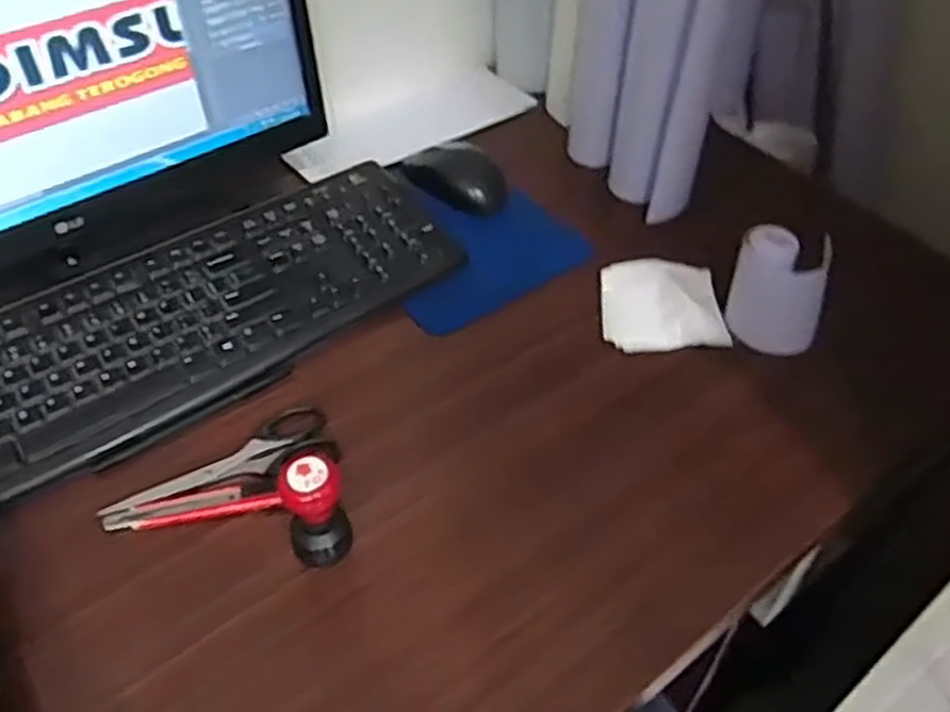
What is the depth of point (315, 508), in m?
0.484
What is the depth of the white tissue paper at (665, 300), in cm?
67.7
